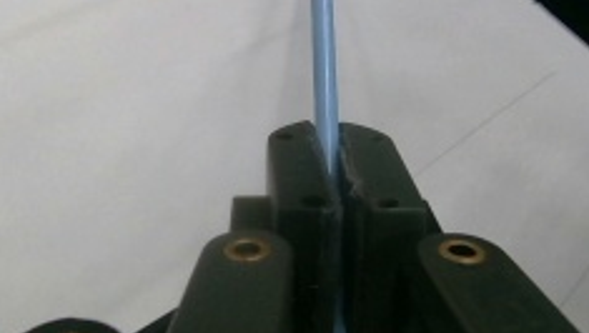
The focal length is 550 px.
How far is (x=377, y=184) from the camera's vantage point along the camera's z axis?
0.307ft

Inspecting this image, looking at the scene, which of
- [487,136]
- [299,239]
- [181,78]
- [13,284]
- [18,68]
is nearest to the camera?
[299,239]

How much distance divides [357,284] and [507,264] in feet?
0.080

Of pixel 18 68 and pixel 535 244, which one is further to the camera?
pixel 535 244

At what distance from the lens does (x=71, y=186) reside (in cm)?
20.6

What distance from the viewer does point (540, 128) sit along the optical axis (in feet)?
1.091

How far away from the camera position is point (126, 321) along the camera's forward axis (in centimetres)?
18.3

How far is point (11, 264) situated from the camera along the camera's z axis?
181mm

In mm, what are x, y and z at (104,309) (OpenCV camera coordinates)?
(-66, 49, 183)

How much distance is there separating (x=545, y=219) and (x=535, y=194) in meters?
0.016

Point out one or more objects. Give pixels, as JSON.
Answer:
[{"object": "wire", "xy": [322, 41]}]

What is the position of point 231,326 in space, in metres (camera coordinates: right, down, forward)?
(-0.007, 0.019, 0.063)

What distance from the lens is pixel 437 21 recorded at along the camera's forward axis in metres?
0.363

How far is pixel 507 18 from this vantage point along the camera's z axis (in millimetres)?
396

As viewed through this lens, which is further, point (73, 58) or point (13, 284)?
point (73, 58)

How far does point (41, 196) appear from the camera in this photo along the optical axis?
20.0 cm

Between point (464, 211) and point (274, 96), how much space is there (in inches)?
4.33

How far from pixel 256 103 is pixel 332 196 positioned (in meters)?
0.179
